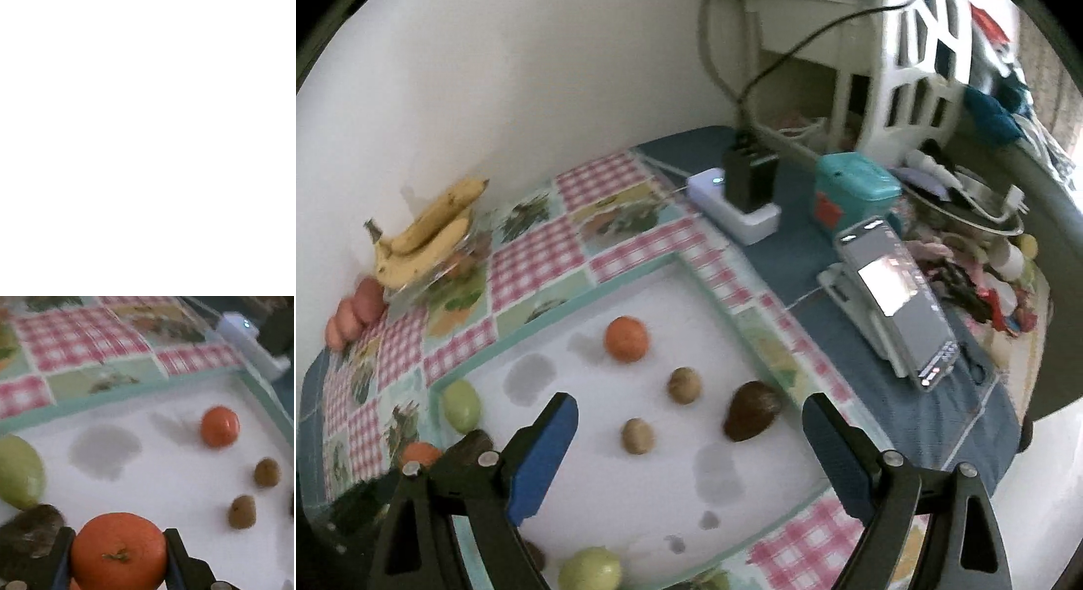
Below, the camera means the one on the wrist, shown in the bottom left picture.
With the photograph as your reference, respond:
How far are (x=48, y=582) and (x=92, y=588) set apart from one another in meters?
0.022

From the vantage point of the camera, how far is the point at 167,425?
0.825 ft

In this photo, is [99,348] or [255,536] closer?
[255,536]

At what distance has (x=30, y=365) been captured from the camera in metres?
0.245

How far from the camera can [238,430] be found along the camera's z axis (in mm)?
240

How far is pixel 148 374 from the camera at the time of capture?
280 millimetres

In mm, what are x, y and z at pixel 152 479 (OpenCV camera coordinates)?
(4, 28, 217)

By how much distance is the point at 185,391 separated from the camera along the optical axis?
0.272 metres

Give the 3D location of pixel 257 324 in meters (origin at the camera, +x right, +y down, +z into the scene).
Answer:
(0.211, -0.223, 0.466)

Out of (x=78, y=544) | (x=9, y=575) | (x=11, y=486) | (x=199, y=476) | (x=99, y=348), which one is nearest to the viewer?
(x=78, y=544)

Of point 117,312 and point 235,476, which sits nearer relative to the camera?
point 235,476

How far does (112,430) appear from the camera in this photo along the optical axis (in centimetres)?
23.2

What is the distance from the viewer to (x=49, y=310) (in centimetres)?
32.0

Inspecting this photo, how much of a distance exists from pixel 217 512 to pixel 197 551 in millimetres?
39

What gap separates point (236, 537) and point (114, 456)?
11.8 cm

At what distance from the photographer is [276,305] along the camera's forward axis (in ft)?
1.696

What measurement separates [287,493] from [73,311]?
330 millimetres

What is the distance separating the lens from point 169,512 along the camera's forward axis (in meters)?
0.206

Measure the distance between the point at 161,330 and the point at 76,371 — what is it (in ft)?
0.450

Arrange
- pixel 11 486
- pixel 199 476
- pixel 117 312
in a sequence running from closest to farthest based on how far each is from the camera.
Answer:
pixel 11 486, pixel 199 476, pixel 117 312

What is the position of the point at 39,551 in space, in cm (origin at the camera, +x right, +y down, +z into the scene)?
(-5.9, 6.1, 14.1)

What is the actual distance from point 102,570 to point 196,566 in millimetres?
32
